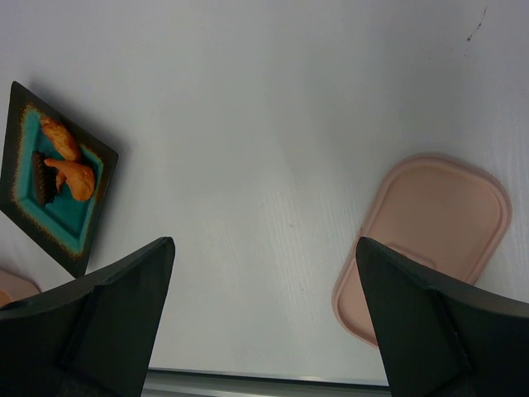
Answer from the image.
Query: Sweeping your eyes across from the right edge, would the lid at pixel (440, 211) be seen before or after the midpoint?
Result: before
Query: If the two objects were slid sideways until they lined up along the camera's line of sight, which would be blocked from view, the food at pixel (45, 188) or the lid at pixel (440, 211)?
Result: the food
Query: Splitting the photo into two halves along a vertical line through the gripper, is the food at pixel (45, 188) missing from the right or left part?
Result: right
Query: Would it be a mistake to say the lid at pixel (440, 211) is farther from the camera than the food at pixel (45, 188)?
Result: yes
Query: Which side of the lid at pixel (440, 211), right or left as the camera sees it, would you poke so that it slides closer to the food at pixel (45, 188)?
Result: right
